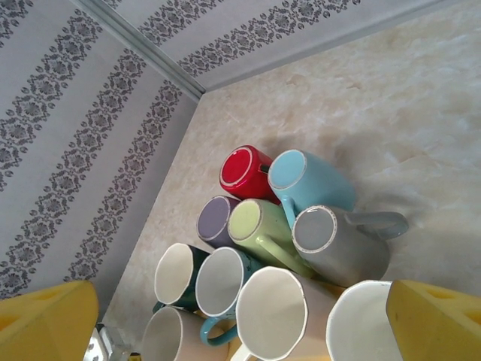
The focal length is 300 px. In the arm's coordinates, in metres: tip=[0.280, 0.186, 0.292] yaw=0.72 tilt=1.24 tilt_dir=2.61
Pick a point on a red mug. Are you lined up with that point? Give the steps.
Red mug: pixel (243, 176)
Where the gripper would land if lowered straight down: below the image
Error right in the image ≈ -0.160 m
Error up in the image ≈ 0.252 m
Image right, in the arm's axes = (cos(yaw), sin(yaw)) = (cos(0.72), sin(0.72)) = (0.752, 0.659)
Image up, in the arm's axes = (-sin(yaw), cos(yaw)) = (-0.659, 0.752)
Move = error right × image right + error up × image up = -0.160 × (0.752, 0.659) + 0.252 × (-0.659, 0.752) = (-0.286, 0.084) m
New position = tip + move = (0.280, 0.186) + (-0.286, 0.084) = (-0.006, 0.270) m
Length of the move = √((-0.286)² + 0.084²) = 0.298 m
Lined up (within 0.02 m)? 0.298 ≥ 0.02, so no
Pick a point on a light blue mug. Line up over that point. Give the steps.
Light blue mug: pixel (303, 180)
Where the gripper would land if lowered straight down: below the image
Error right in the image ≈ -0.059 m
Error up in the image ≈ 0.185 m
Image right, in the arm's axes = (cos(yaw), sin(yaw)) = (cos(0.72), sin(0.72)) = (0.752, 0.659)
Image up, in the arm's axes = (-sin(yaw), cos(yaw)) = (-0.659, 0.752)
Move = error right × image right + error up × image up = -0.059 × (0.752, 0.659) + 0.185 × (-0.659, 0.752) = (-0.166, 0.100) m
New position = tip + move = (0.280, 0.186) + (-0.166, 0.100) = (0.114, 0.286) m
Length of the move = √((-0.166)² + 0.100²) = 0.194 m
Lined up to begin with (within 0.02 m)? 0.194 ≥ 0.02, so no
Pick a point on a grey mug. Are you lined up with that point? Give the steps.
Grey mug: pixel (343, 244)
Where the gripper would land if lowered straight down: below the image
Error right in the image ≈ -0.036 m
Error up in the image ≈ 0.099 m
Image right, in the arm's axes = (cos(yaw), sin(yaw)) = (cos(0.72), sin(0.72)) = (0.752, 0.659)
Image up, in the arm's axes = (-sin(yaw), cos(yaw)) = (-0.659, 0.752)
Move = error right × image right + error up × image up = -0.036 × (0.752, 0.659) + 0.099 × (-0.659, 0.752) = (-0.092, 0.051) m
New position = tip + move = (0.280, 0.186) + (-0.092, 0.051) = (0.188, 0.237) m
Length of the move = √((-0.092)² + 0.051²) = 0.105 m
Lined up (within 0.02 m)? 0.105 ≥ 0.02, so no
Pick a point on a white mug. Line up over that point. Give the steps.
White mug: pixel (284, 308)
Where the gripper would land if lowered straight down: below the image
Error right in the image ≈ -0.124 m
Error up in the image ≈ 0.061 m
Image right, in the arm's axes = (cos(yaw), sin(yaw)) = (cos(0.72), sin(0.72)) = (0.752, 0.659)
Image up, in the arm's axes = (-sin(yaw), cos(yaw)) = (-0.659, 0.752)
Move = error right × image right + error up × image up = -0.124 × (0.752, 0.659) + 0.061 × (-0.659, 0.752) = (-0.133, -0.036) m
New position = tip + move = (0.280, 0.186) + (-0.133, -0.036) = (0.147, 0.150) m
Length of the move = √((-0.133)² + (-0.036)²) = 0.138 m
Lined up to begin with (within 0.02 m)? 0.138 ≥ 0.02, so no
